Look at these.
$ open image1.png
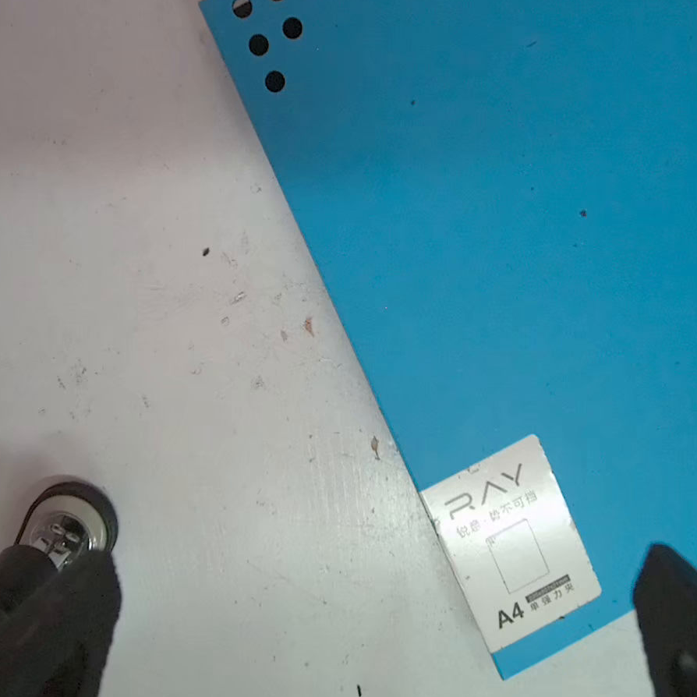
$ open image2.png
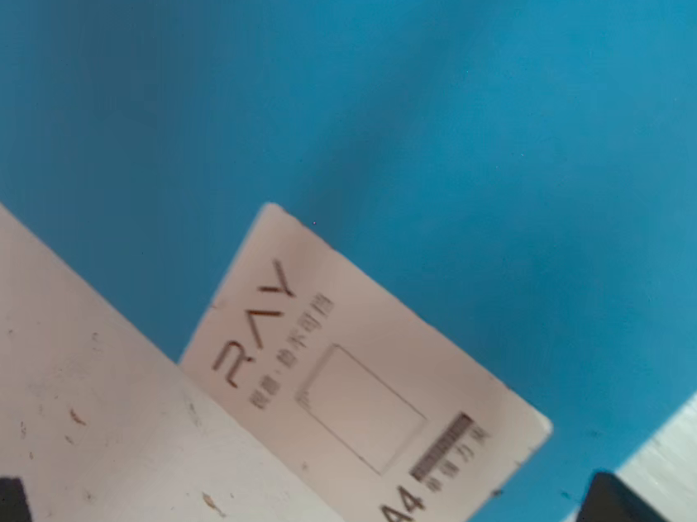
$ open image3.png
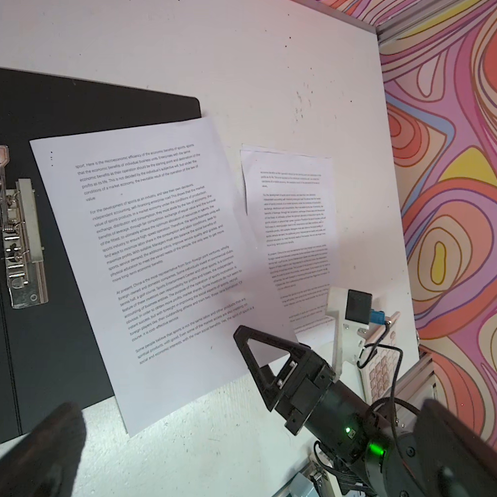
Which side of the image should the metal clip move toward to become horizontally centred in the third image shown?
right
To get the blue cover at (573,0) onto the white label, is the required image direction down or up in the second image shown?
down
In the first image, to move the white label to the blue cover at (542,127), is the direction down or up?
up
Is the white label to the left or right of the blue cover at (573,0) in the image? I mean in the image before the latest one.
left
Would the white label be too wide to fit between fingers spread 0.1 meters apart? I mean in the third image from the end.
No.
